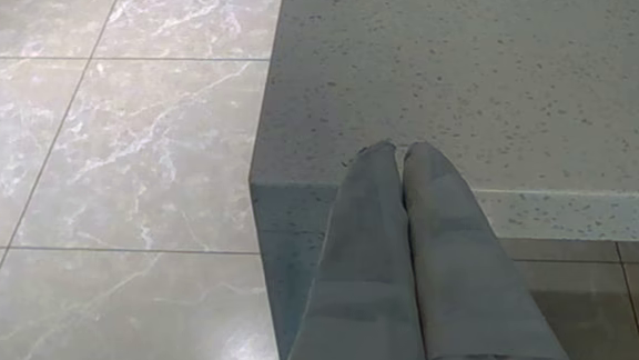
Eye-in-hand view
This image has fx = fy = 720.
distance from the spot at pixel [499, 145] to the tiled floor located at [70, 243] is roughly one hundred twenty centimetres
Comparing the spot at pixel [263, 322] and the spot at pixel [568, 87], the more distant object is the spot at pixel [263, 322].
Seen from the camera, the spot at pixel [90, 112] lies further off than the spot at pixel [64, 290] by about thirty-six centimetres.
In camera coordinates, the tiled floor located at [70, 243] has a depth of one hundred forty-three centimetres.
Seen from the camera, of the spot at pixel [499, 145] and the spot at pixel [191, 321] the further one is the spot at pixel [191, 321].
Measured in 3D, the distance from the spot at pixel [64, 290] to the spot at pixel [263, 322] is thirty-nine centimetres.
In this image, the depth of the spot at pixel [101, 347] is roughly one hundred twenty-six centimetres.
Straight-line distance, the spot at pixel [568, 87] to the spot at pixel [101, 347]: one hundred five centimetres.
